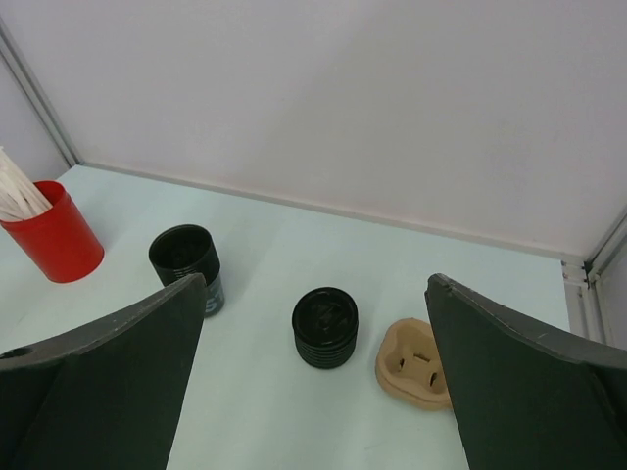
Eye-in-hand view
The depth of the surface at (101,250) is 729 millimeters.
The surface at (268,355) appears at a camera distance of 575 millimeters.
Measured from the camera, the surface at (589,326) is 611 millimeters away.
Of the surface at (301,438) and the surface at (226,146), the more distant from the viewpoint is the surface at (226,146).
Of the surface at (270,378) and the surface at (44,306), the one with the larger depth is the surface at (44,306).
